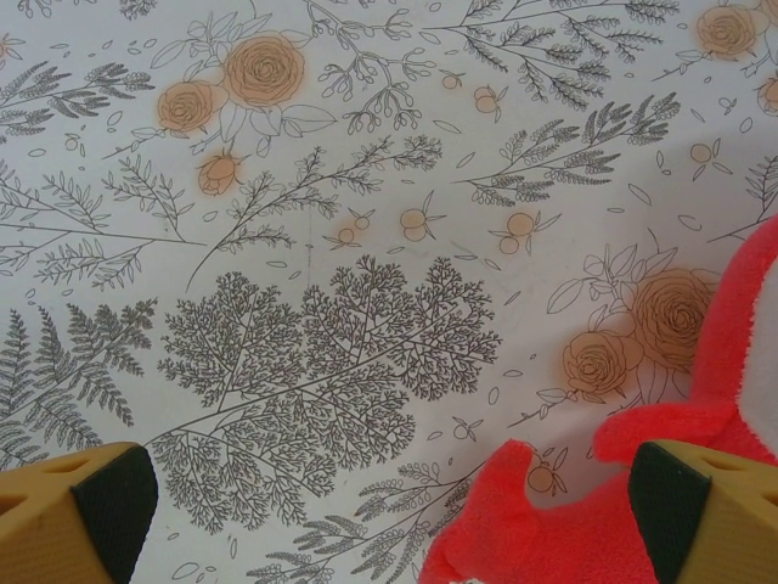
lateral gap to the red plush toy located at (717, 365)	10.6 centimetres to the right.
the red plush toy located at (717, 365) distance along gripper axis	5.9 centimetres.
